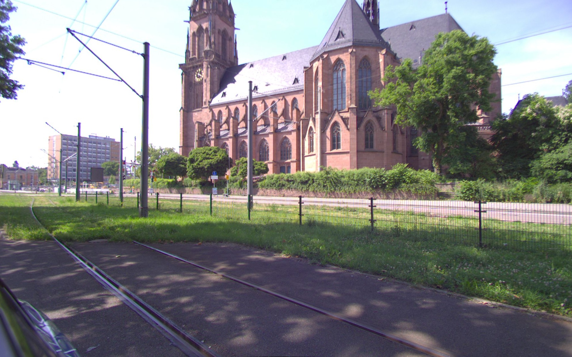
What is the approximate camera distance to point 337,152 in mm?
40822

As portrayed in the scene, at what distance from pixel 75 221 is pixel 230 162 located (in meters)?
38.4

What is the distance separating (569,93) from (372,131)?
132 feet

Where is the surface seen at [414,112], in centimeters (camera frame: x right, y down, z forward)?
(1399, -661, 3129)

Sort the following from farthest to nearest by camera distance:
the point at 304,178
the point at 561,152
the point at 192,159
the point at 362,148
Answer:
the point at 192,159 > the point at 362,148 > the point at 304,178 > the point at 561,152

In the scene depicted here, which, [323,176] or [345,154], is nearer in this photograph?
[323,176]

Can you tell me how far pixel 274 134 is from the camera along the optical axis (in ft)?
191

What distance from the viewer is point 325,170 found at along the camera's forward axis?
35.2m

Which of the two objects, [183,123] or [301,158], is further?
[183,123]

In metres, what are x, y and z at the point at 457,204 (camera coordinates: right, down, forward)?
(14.30, 2.13, 24.15)

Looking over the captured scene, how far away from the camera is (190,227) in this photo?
1000cm

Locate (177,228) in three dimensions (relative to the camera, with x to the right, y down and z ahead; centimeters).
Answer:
(-321, 153, 916)

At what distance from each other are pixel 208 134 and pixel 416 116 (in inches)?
2033

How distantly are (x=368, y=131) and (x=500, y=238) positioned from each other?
34.0 meters

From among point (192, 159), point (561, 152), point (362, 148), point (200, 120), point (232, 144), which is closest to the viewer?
point (561, 152)

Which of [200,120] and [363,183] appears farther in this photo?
[200,120]

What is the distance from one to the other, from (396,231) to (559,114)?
25.8m

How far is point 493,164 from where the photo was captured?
1197 inches

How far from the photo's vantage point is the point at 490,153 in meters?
31.2

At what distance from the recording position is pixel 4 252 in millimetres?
6903

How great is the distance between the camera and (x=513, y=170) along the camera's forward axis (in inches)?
1158

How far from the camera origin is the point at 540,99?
26246 millimetres

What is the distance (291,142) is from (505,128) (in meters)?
33.4
